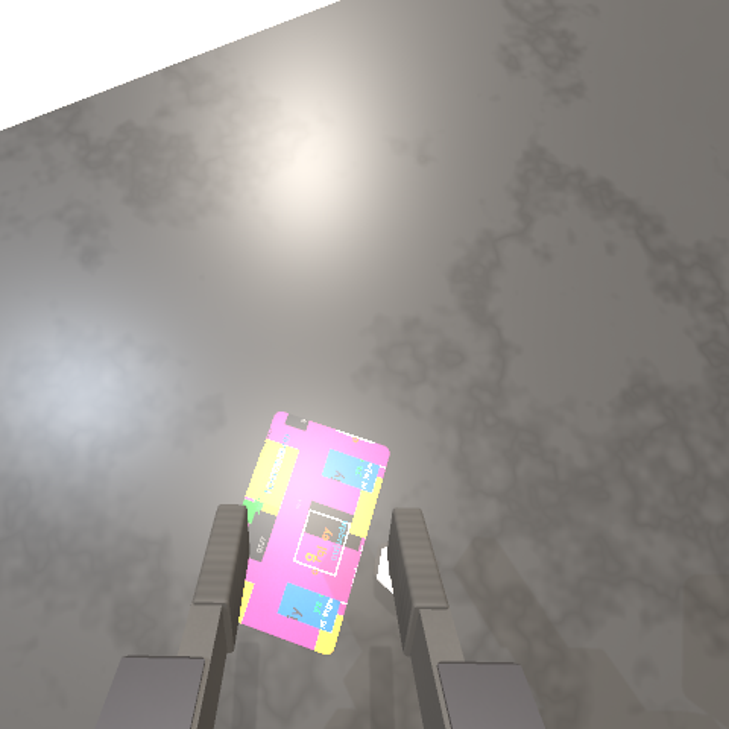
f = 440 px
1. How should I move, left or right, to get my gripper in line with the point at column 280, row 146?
left
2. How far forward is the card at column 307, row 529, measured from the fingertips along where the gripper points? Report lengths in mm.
38
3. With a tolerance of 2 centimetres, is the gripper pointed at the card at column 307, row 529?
no
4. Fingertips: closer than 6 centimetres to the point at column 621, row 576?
no
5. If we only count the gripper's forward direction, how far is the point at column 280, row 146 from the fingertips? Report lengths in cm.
16.4
